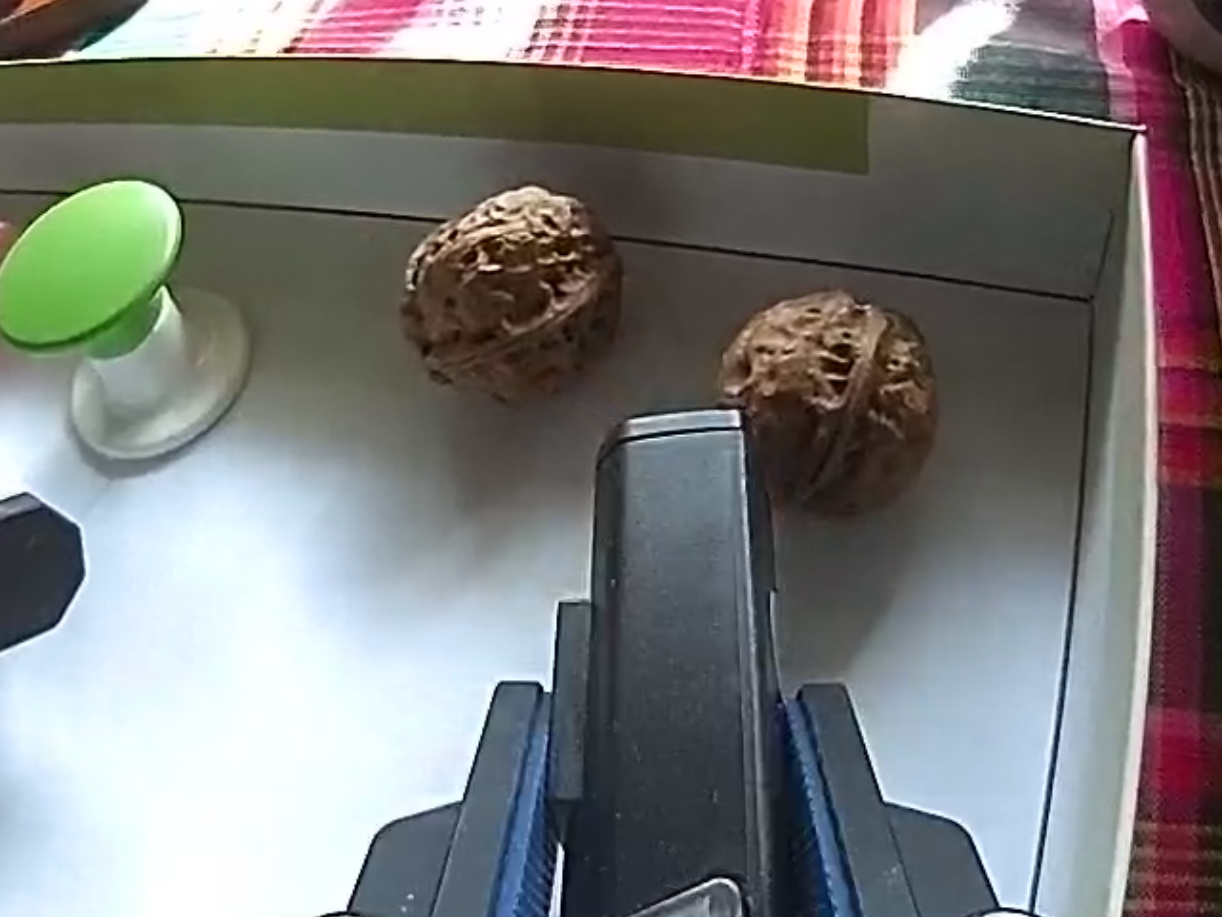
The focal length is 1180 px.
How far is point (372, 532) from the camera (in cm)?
16.2
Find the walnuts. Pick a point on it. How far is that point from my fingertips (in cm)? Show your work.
Where the fingertips would meet: at (667, 748), depth ≈ 12.9 cm
Walnuts: at (826, 399), depth ≈ 13.8 cm
Forward = object depth - fingertip depth = 13.8 - 12.9 = 0.9 cm
Right of the fingertips ≈ 1.9 cm
Down from the fingertips ≈ -3.9 cm
Distance = √(forward² + right² + down²) = √(0.9² + 1.9² + (-3.9)²) = 4.4 cm
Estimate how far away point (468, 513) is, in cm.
16.1
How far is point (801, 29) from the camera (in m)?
0.219
